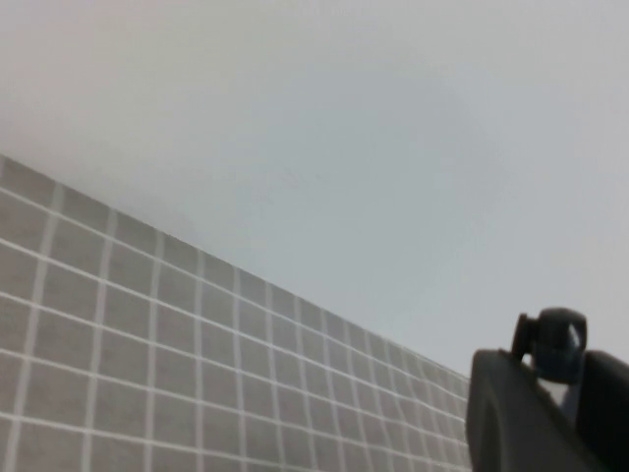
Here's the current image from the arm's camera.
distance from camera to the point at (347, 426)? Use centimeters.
That's 60.3 cm.
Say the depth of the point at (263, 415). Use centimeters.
The point at (263, 415) sits about 52.3 cm away.
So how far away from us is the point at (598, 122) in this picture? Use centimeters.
Roughly 46.4 cm from the viewpoint.
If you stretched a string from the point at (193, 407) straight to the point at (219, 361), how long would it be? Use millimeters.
Estimated: 52 mm.
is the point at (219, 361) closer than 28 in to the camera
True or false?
True
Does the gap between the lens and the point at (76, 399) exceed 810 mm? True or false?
False
